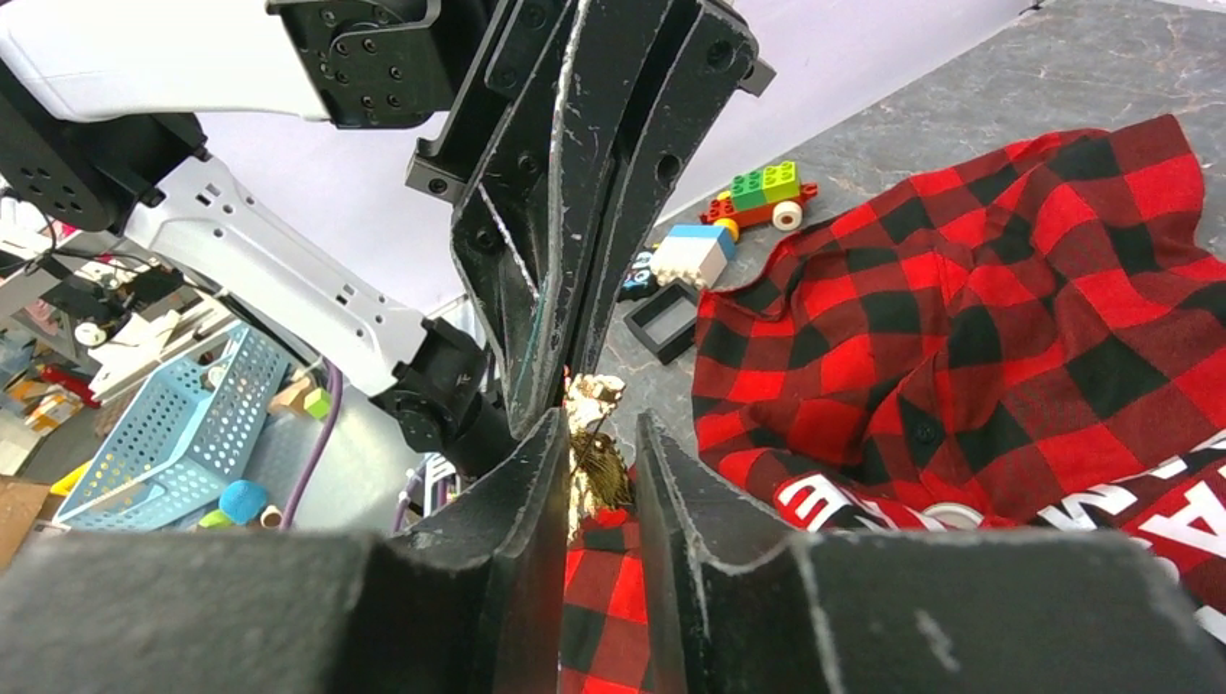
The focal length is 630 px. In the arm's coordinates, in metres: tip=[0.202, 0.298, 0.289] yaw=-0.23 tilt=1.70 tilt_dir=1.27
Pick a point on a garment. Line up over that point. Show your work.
Garment: at (963, 354)
Spot straight below the gripper: (603, 419)
Offset right in the picture ≈ 0.136 m
Offset up in the picture ≈ 0.190 m
Picture right, in the arm's axes = (cos(yaw), sin(yaw)) = (cos(-0.23), sin(-0.23)) = (0.974, -0.228)
Picture up, in the arm's axes = (-sin(yaw), cos(yaw)) = (0.228, 0.974)
Move = offset right * picture right + offset up * picture up = 0.136 * (0.974, -0.228) + 0.190 * (0.228, 0.974) = (0.176, 0.154) m
Goal = tip + move = (0.202, 0.298) + (0.176, 0.154) = (0.378, 0.452) m
Length of the move = sqrt(0.176^2 + 0.154^2) = 0.234 m
Lined up before the move (within 0.02 m)? 0.234 >= 0.02, so no
